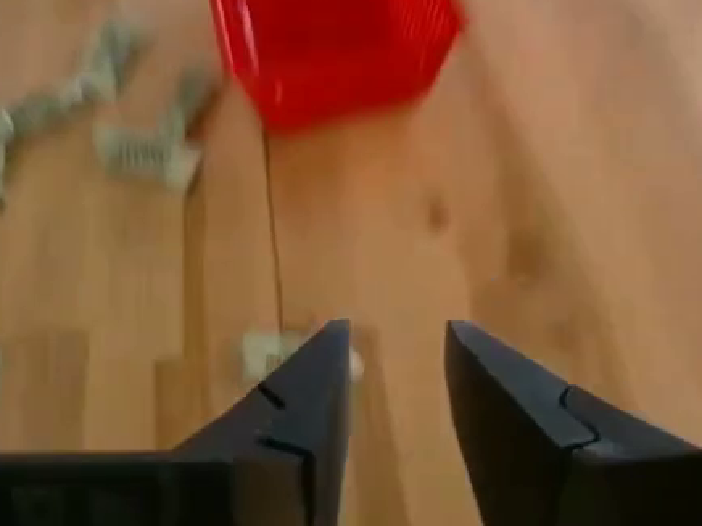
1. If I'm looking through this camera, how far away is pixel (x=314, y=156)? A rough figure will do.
0.27 m
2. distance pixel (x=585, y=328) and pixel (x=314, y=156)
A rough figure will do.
0.15 m
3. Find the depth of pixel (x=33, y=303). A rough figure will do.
0.25 m
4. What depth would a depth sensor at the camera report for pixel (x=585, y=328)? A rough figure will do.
0.23 m
